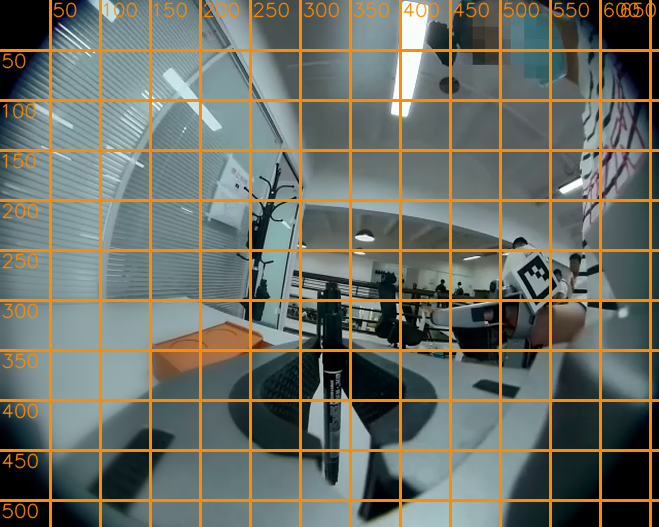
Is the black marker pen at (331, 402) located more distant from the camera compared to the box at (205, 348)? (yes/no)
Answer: No
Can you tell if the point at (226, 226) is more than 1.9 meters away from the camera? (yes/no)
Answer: No
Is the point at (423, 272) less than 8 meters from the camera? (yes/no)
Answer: Yes
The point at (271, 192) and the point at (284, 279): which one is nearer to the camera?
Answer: point at (271, 192)
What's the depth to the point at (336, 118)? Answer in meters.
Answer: 2.1
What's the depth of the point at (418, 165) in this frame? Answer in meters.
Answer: 2.3
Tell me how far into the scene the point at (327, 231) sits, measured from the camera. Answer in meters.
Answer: 4.6
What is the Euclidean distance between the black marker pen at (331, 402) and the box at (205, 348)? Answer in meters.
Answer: 0.3
